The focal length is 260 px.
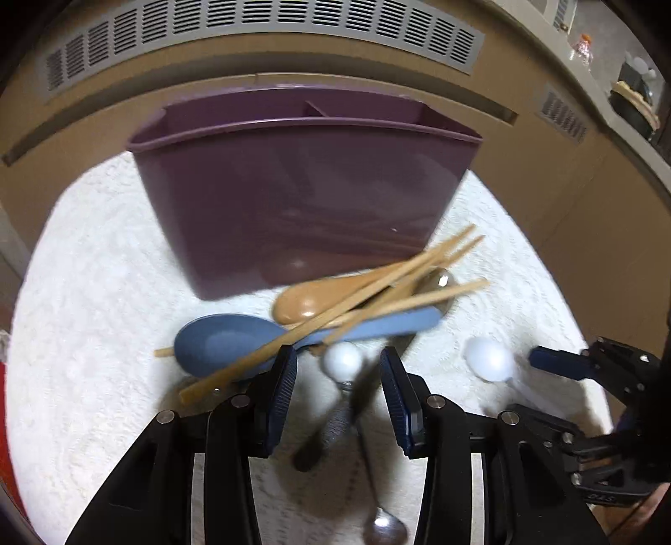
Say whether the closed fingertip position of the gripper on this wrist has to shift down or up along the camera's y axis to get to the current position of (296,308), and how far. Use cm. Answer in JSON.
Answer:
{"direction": "up", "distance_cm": 2.0}

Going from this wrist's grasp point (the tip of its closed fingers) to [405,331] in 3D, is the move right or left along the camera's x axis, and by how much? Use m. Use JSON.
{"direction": "right", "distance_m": 0.042}

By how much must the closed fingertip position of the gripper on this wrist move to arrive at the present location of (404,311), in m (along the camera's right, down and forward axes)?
(0.043, -0.017, 0.026)

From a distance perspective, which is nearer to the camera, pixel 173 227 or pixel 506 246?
pixel 173 227

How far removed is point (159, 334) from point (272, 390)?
101 millimetres

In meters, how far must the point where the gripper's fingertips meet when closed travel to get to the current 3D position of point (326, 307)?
0.033

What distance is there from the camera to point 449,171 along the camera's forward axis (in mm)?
133

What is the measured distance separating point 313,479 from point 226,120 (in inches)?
8.26

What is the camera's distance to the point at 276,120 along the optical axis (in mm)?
76

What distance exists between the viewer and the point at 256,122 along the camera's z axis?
0.074m

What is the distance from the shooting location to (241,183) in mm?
92

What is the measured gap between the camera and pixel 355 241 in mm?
158

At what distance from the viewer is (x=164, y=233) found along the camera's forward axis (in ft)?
0.333

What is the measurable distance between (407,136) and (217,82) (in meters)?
0.252

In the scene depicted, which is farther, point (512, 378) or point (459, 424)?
point (512, 378)

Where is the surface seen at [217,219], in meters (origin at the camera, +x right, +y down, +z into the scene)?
(-0.052, -0.028, 0.102)

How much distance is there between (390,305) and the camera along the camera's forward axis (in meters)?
0.156

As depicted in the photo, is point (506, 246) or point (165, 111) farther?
point (506, 246)

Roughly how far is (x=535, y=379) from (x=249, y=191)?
0.240 m

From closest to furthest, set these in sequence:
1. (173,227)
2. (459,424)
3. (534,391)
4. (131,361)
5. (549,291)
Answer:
1. (459,424)
2. (173,227)
3. (131,361)
4. (534,391)
5. (549,291)

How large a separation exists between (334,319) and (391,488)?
10.6cm

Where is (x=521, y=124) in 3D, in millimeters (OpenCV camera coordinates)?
(350, -302, 324)

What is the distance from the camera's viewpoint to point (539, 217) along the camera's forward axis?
2.005 feet

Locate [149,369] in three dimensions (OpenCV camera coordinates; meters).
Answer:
(-0.113, 0.052, 0.120)

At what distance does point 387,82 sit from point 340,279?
280 millimetres

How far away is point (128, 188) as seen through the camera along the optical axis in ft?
0.647

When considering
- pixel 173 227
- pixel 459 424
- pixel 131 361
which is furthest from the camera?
pixel 131 361
